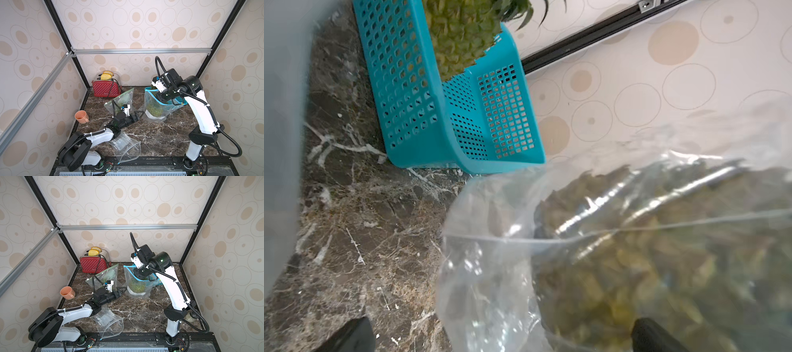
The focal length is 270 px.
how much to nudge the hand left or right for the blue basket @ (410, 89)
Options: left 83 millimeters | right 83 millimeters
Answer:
left 83 millimeters
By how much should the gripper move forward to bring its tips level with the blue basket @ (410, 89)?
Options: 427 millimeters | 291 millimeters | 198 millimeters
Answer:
198 millimeters
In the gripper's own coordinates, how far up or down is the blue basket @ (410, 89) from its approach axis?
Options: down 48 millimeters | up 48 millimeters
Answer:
up 48 millimeters
